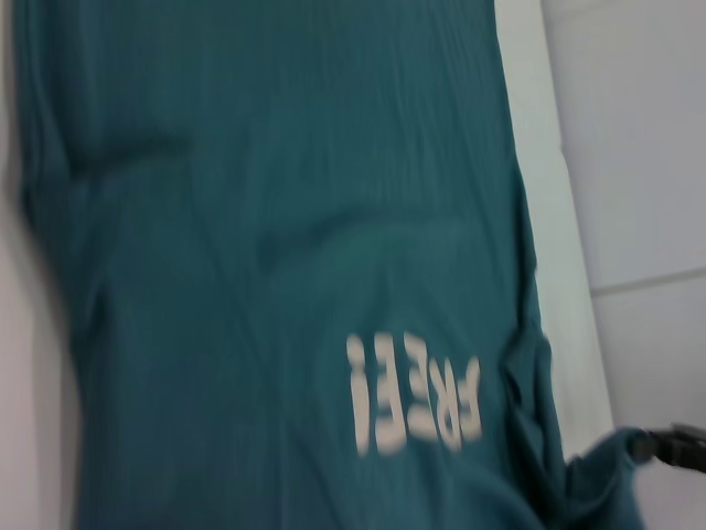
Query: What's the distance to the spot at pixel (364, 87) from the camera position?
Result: The distance between the camera and the spot at pixel (364, 87) comes out to 0.406 m.
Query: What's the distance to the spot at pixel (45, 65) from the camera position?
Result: The distance between the camera and the spot at pixel (45, 65) comes out to 0.209 m.
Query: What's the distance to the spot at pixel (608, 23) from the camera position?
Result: The distance between the camera and the spot at pixel (608, 23) comes out to 0.927 m.
